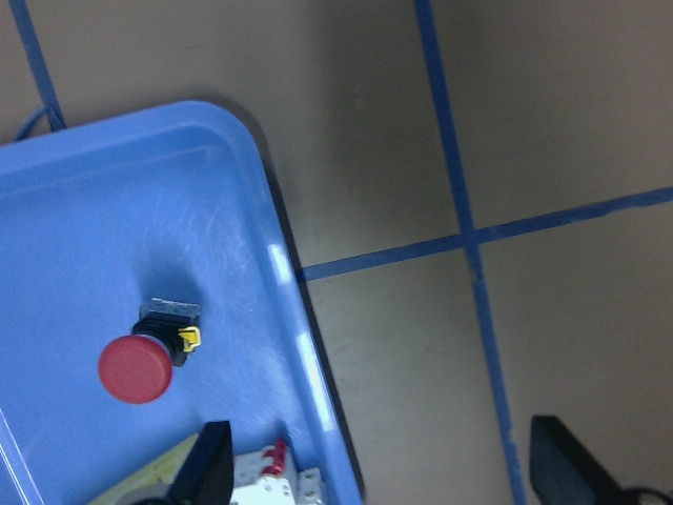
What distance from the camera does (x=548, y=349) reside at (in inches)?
13.16

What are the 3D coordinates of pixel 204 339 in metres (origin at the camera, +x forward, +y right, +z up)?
(0.308, -0.085, -0.053)

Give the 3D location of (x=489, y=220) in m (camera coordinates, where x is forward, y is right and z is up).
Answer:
(0.313, 0.096, 0.022)

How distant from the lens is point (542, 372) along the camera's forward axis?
0.338 meters

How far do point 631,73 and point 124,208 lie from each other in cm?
32.0

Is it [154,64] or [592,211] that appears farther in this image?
[592,211]

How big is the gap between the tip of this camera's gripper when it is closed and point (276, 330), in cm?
15.9

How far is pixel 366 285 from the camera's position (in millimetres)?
317

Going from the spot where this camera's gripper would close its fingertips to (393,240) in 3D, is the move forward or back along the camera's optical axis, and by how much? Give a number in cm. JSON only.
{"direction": "forward", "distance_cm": 15.2}

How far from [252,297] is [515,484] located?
23.6 cm

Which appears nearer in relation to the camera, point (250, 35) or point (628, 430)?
point (250, 35)

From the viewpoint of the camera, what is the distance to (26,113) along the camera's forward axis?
282mm

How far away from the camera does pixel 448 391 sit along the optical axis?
0.336m

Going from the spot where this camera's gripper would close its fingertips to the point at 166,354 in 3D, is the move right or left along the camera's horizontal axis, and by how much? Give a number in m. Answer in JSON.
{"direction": "left", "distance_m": 0.105}

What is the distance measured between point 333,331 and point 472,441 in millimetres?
129

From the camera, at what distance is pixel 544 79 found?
29.7 centimetres

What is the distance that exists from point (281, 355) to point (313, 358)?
0.91 inches

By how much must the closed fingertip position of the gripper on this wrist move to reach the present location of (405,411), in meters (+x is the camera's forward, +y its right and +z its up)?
(0.177, 0.033, -0.051)

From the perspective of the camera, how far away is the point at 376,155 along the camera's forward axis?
300 millimetres

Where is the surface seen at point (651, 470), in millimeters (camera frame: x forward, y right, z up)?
(359, 231, -160)

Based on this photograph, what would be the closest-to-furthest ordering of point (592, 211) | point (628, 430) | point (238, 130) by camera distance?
point (238, 130) < point (592, 211) < point (628, 430)

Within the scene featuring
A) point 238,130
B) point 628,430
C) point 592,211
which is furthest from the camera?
point 628,430

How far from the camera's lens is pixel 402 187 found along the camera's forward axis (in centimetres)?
30.6

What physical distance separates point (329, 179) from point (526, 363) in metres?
0.184

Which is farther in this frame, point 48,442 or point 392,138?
point 48,442

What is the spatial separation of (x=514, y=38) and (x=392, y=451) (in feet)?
0.922

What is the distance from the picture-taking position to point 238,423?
12.55 inches
